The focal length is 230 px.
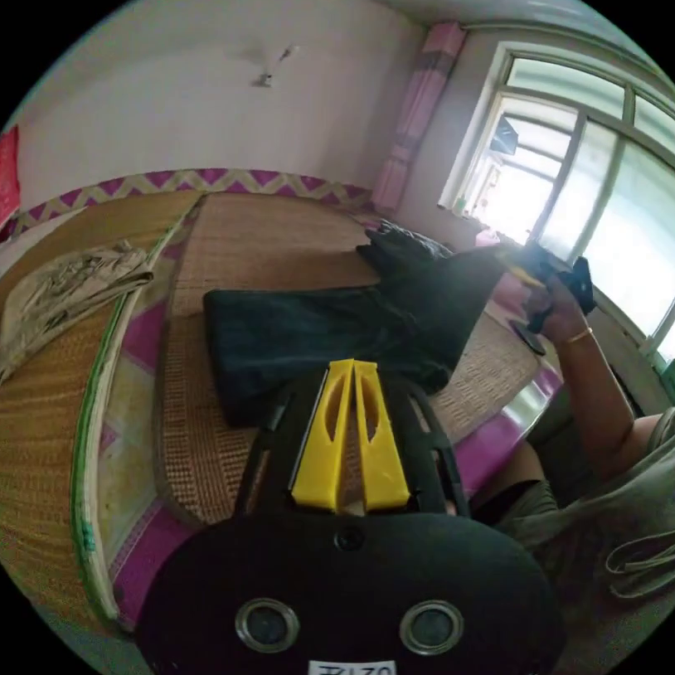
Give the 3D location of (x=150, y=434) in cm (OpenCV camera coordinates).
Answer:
(-23.1, 10.9, 22.2)

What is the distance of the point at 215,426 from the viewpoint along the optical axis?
10.15 inches

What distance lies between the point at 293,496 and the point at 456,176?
2135mm

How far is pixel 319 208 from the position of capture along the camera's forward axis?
61.64 inches

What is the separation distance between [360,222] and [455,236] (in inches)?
28.34

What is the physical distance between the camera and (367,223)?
1517 mm

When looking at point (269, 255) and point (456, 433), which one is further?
point (269, 255)

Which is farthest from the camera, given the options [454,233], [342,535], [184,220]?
[454,233]

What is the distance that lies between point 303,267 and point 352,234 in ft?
1.993

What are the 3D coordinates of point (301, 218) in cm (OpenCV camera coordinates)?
(-20.1, -64.4, 120.2)

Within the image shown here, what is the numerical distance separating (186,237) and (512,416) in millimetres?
1110

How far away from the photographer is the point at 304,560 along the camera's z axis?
0.124 feet

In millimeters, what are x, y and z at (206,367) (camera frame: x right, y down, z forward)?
(-196, 41, 323)

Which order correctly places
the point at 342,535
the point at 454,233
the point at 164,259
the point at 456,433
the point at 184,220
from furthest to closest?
the point at 454,233 > the point at 184,220 > the point at 164,259 > the point at 456,433 > the point at 342,535

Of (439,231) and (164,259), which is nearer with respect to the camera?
(164,259)

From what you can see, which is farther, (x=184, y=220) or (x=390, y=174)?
(x=390, y=174)

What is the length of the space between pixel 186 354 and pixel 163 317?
127mm

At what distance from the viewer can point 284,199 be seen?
1.604 m

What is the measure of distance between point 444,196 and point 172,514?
2137mm

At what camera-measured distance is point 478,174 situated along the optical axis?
56.25 inches

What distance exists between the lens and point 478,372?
1.618 ft

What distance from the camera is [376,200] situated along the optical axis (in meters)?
1.910

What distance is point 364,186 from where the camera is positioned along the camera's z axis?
1961 millimetres
